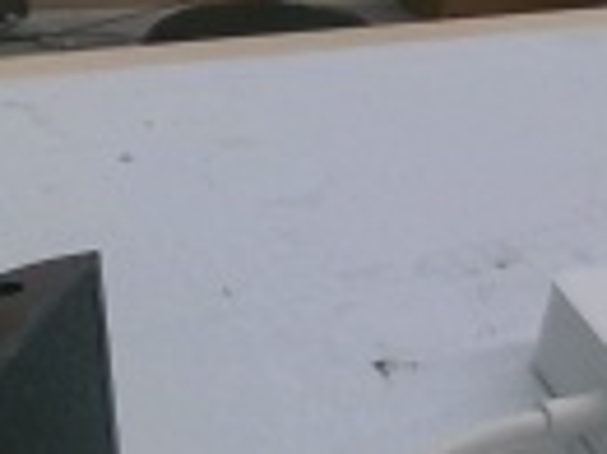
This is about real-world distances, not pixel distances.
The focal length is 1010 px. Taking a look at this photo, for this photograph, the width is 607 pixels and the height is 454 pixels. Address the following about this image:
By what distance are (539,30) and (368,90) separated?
6.67 inches

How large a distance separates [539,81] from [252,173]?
0.602 ft

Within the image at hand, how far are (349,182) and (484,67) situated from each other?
0.519 ft

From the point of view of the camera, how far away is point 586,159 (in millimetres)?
423

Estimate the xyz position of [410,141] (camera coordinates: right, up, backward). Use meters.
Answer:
(0.046, 0.036, -0.426)

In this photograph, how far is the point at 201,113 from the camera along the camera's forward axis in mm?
438

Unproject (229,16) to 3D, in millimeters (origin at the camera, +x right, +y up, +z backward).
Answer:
(-89, 261, -1291)

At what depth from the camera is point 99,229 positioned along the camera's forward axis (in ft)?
1.136

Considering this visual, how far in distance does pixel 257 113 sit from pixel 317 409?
0.201m

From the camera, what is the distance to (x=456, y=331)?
0.998ft

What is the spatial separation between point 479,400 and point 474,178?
143mm

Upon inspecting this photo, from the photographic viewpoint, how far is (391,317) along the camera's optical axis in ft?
1.014

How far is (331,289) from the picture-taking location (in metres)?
0.321

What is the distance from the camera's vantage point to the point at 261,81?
18.69 inches

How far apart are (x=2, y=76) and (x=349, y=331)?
23.8 centimetres

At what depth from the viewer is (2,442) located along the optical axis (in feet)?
0.249

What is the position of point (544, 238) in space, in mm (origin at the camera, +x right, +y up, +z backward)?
(87, -4, -358)

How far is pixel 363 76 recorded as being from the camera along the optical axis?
19.19 inches
